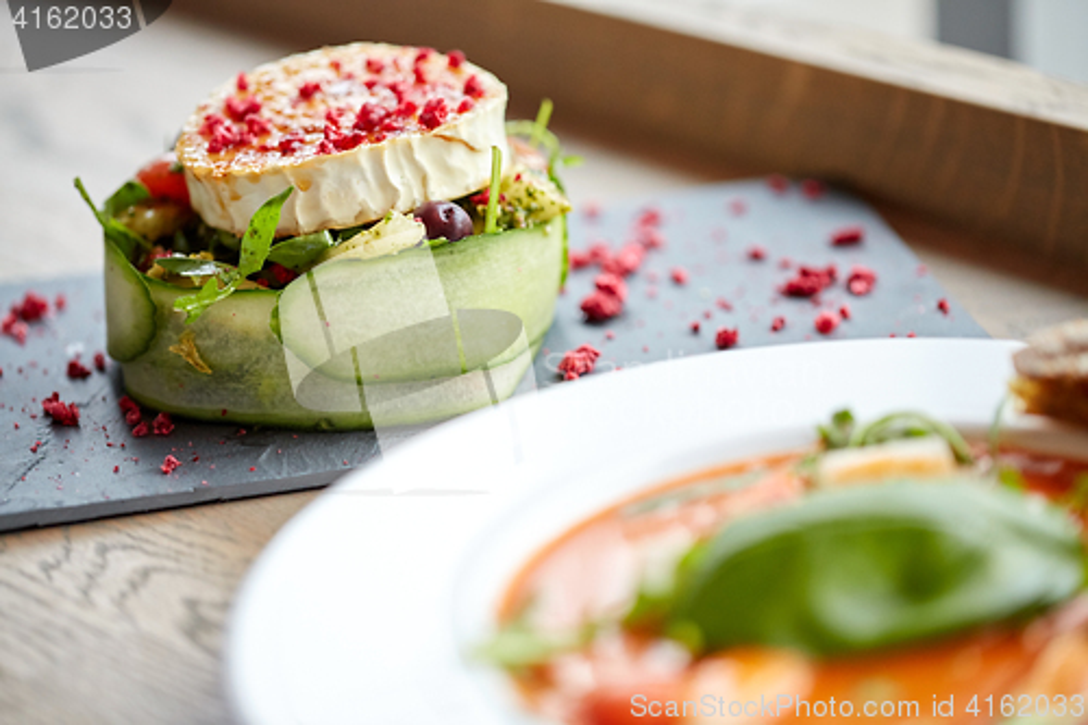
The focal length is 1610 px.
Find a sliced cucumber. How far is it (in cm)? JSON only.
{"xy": [325, 382], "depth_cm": 32.9}
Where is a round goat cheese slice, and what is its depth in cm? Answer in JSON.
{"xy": [342, 136], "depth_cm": 32.8}
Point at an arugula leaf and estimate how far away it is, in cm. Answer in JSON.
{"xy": [246, 266], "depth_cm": 32.0}
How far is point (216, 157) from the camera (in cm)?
33.0
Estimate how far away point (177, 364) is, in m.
0.335
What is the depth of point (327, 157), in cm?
32.0
